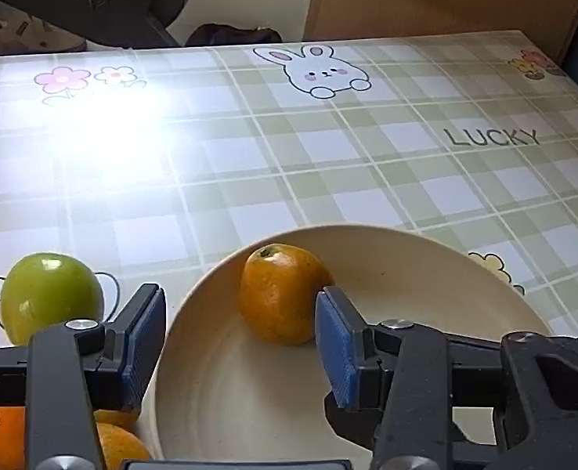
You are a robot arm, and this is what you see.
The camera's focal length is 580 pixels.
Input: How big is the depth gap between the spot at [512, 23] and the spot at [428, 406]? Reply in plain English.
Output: From the camera, the spot at [512, 23] is more distant than the spot at [428, 406] by 53.1 centimetres.
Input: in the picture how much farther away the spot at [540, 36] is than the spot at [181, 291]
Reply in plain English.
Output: Depth-wise, the spot at [540, 36] exceeds the spot at [181, 291] by 33.3 centimetres.
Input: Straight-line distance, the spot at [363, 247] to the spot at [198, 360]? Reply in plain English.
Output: Straight-line distance, the spot at [363, 247] to the spot at [198, 360]: 10.3 centimetres.
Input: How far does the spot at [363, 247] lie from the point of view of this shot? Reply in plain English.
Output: The camera is separated from the spot at [363, 247] by 29.9 centimetres.
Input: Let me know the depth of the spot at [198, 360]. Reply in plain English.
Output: The estimated depth of the spot at [198, 360] from the camera is 24.8 centimetres.
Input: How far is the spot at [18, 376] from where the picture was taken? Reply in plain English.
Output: The estimated depth of the spot at [18, 376] from the camera is 9.4 centimetres.
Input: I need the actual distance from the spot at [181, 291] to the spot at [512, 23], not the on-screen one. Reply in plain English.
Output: The vector from the spot at [181, 291] to the spot at [512, 23] has a length of 52.6 centimetres.
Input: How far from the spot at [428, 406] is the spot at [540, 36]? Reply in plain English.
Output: The spot at [428, 406] lies at a distance from the spot at [540, 36] of about 65.4 centimetres.
